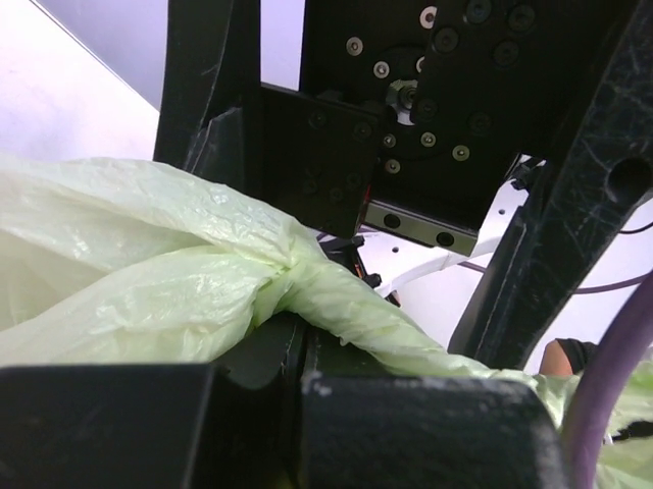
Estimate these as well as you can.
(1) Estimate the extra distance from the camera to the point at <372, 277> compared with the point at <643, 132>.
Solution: ~12.5in
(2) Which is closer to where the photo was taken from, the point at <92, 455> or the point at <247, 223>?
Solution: the point at <92, 455>
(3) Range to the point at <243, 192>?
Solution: ~5.1in
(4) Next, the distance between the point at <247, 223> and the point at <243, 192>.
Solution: ~1.3in
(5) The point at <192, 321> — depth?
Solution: ~3.5in
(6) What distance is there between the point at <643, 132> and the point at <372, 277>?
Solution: ~12.7in
